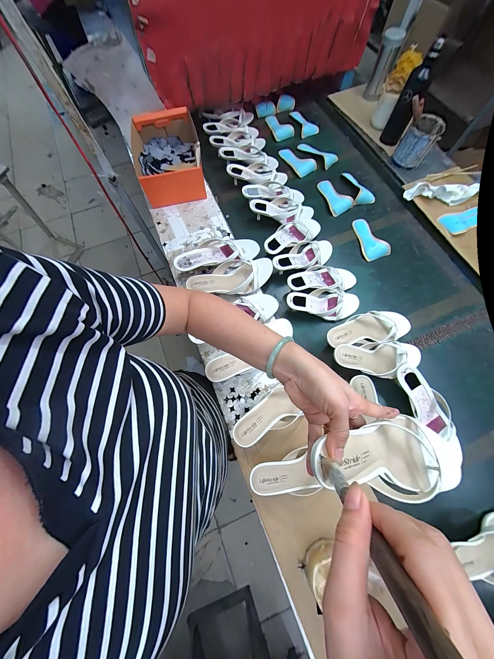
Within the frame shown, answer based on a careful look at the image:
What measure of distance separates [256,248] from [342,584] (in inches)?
26.99

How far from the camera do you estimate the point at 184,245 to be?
0.716 m

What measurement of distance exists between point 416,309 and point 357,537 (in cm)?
72.6

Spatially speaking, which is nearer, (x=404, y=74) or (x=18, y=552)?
(x=18, y=552)

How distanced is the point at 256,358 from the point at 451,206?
97.2 cm

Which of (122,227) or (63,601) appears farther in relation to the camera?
(122,227)

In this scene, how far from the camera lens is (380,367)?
1.884 feet

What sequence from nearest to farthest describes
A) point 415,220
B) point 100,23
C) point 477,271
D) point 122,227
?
1. point 477,271
2. point 415,220
3. point 100,23
4. point 122,227

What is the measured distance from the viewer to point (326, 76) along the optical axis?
3.513 ft

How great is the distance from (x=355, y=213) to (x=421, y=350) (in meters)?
0.533

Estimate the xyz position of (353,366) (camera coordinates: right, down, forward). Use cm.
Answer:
(25.9, 9.1, 53.4)

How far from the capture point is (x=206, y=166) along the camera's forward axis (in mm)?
840

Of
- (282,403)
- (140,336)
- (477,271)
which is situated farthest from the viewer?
(477,271)

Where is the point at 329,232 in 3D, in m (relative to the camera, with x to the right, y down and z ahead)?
(0.291, -0.338, 0.768)

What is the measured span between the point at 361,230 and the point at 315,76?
0.887 metres

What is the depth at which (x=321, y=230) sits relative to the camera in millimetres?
761

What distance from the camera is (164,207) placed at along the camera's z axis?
29.92 inches

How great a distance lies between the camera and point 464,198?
30.51 inches

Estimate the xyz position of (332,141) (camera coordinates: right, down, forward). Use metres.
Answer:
(0.398, -0.879, 1.024)

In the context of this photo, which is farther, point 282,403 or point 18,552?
point 282,403

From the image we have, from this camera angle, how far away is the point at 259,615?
99.7 centimetres

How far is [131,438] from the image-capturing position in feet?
0.652

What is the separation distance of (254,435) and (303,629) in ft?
1.156
